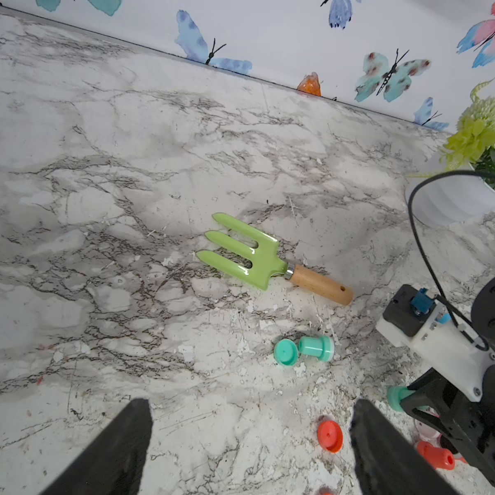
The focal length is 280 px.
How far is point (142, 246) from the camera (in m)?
0.292
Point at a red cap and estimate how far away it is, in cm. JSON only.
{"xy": [330, 434], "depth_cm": 28.9}
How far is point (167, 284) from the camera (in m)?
0.287
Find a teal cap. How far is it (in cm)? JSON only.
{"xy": [286, 353], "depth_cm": 30.3}
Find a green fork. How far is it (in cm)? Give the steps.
Pixel: (267, 263)
Endpoints: (205, 233), (347, 304)
Size in pixels = sqrt((347 - 205)^2 + (304 - 233)^2) = 159 px
Actual size ≈ 18.8 cm
Distance from the camera = focal length * actual size / size in pixels = 280 * 18.8 / 159 = 33.1 cm
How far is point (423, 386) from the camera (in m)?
0.254
